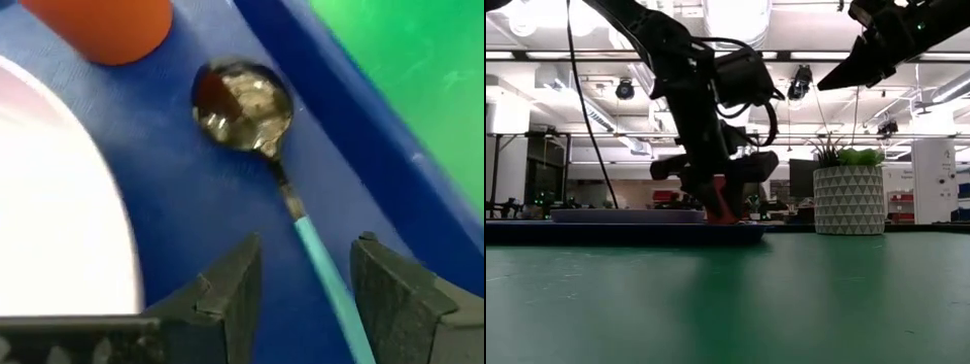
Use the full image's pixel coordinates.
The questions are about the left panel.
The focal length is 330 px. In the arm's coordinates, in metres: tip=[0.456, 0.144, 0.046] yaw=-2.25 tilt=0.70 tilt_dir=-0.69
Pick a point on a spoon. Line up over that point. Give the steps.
Spoon: at (258, 135)
Going straight down, the gripper lands at: (299, 260)
Offset right in the picture ≈ -0.018 m
Offset up in the picture ≈ 0.051 m
Picture right, in the arm's axes = (cos(yaw), sin(yaw)) = (cos(-2.25), sin(-2.25)) = (-0.628, -0.778)
Picture up, in the arm's axes = (-sin(yaw), cos(yaw)) = (0.778, -0.628)
Move = offset right × picture right + offset up × picture up = -0.018 × (-0.628, -0.778) + 0.051 × (0.778, -0.628) = (0.051, -0.018) m
Target = tip + move = (0.456, 0.144) + (0.051, -0.018) = (0.507, 0.126) m
Length of the move = √(0.051² + (-0.018)²) = 0.054 m
Lined up already (within 0.02 m)? 0.054 ≥ 0.02, so no
